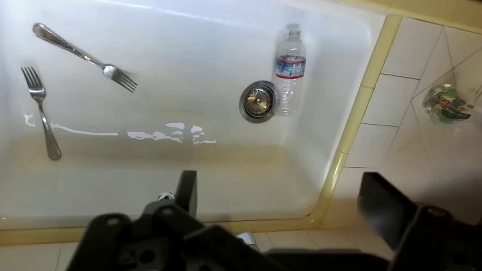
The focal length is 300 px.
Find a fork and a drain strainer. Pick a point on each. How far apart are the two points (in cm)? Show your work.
Fork: pixel (112, 71), depth ≈ 64.3 cm
Drain strainer: pixel (258, 102), depth ≈ 77.1 cm
Gap across the image ≈ 32.8 cm
Depth gap = 77.1 - 64.3 = 12.8 cm
Straight-line distance = √(gap across the image² + depth gap²) = √(32.8² + 12.8²) = 35.2 cm
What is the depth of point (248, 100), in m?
0.761
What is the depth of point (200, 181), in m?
0.766
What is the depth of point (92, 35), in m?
0.603
